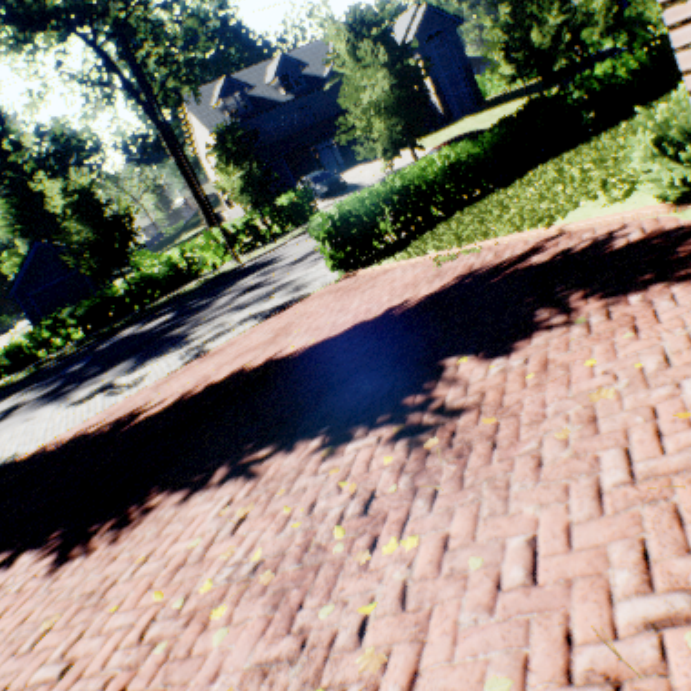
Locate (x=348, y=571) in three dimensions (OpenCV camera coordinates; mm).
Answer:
(16, 1248, 3519)

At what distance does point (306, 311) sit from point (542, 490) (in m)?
10.0

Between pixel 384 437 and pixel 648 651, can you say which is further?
pixel 384 437

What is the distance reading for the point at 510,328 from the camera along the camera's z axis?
5505 mm

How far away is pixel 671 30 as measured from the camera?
4.54 metres

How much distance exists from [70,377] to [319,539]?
1890 cm

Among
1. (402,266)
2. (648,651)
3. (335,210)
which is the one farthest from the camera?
(335,210)

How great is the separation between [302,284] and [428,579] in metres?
14.3

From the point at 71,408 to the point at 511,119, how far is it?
14.9 metres

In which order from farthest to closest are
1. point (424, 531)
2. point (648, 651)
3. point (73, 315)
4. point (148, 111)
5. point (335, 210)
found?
point (148, 111)
point (73, 315)
point (335, 210)
point (424, 531)
point (648, 651)

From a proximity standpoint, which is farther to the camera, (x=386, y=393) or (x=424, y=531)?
(x=386, y=393)

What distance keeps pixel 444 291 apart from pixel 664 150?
320 cm

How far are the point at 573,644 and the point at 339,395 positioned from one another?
154 inches

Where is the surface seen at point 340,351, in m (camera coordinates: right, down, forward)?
(-0.06, 0.04, 7.78)

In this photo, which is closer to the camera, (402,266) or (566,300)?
(566,300)

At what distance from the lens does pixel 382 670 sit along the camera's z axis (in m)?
2.81

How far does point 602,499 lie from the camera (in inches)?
120

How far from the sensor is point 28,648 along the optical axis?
452cm

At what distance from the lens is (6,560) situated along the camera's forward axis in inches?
262

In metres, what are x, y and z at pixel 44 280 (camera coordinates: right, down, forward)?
(-18.77, -4.22, 36.35)

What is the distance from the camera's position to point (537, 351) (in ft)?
15.8

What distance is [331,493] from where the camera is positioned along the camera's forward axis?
4.37 metres

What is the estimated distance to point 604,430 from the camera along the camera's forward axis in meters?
3.51
